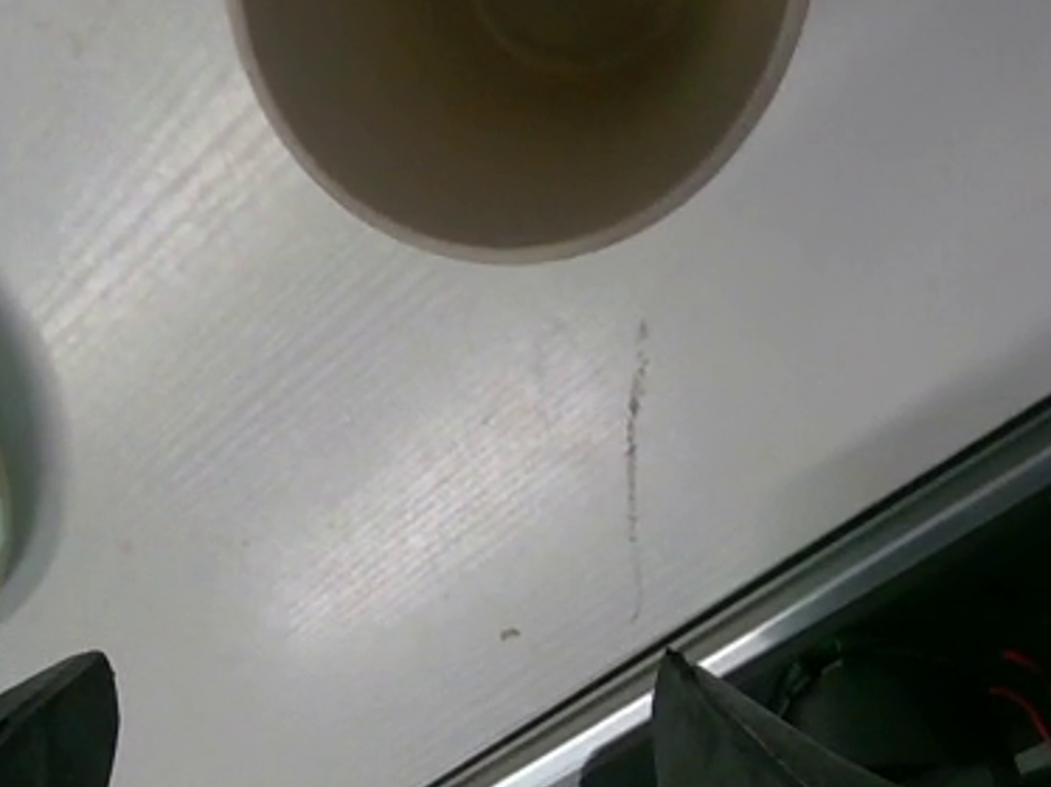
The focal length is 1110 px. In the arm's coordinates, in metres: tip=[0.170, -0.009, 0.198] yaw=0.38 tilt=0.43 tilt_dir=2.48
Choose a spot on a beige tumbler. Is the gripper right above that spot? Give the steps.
Beige tumbler: pixel (524, 49)
Going straight down, the gripper lands at: (560, 294)
Error right in the picture ≈ -0.012 m
Error up in the picture ≈ 0.064 m
Picture right, in the arm's axes = (cos(yaw), sin(yaw)) = (cos(0.38), sin(0.38)) = (0.929, 0.371)
Picture up, in the arm's axes = (-sin(yaw), cos(yaw)) = (-0.371, 0.929)
Move = error right · picture right + error up · picture up = -0.012 · (0.929, 0.371) + 0.064 · (-0.371, 0.929) = (-0.035, 0.055) m
Goal = tip + move = (0.170, -0.009) + (-0.035, 0.055) = (0.135, 0.046) m
Distance to move = √((-0.035)² + 0.055²) = 0.065 m
Lined up (within 0.02 m)? 0.065 ≥ 0.02, so no
